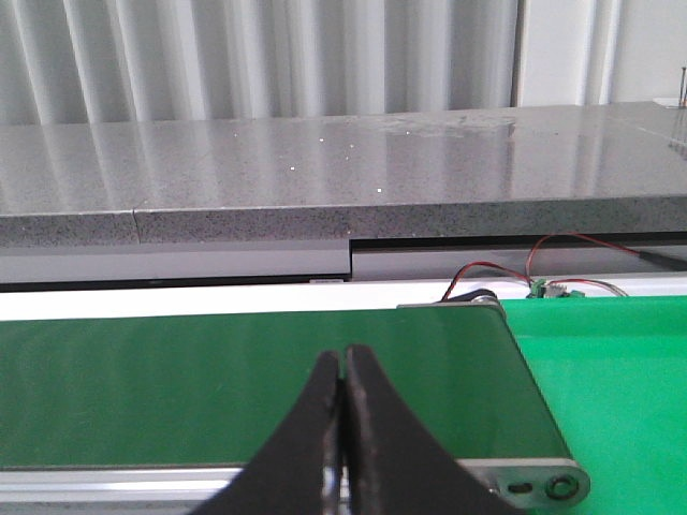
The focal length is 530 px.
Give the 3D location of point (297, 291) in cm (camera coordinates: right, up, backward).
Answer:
(-4.6, -5.1, -57.7)

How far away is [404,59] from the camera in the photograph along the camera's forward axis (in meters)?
1.003

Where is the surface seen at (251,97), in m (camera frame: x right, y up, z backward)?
(-0.170, 0.285, -1.019)

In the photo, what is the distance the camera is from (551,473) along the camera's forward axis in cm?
25.3

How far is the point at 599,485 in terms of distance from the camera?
0.319 meters

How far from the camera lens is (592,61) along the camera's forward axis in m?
0.984

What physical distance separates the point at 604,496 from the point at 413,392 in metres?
0.127

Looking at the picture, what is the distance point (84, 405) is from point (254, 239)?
28.2 cm

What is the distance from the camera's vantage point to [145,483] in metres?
0.265

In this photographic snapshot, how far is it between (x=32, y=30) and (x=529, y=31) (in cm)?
93.3

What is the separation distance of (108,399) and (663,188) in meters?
0.546

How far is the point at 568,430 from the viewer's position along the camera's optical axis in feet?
1.187

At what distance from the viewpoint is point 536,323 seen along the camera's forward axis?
1.522ft

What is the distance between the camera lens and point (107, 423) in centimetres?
29.7

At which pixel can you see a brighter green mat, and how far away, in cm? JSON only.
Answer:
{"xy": [613, 376], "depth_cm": 41.4}

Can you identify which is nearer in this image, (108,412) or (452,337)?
(108,412)

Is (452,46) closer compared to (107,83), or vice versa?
(452,46)

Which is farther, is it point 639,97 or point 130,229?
point 639,97
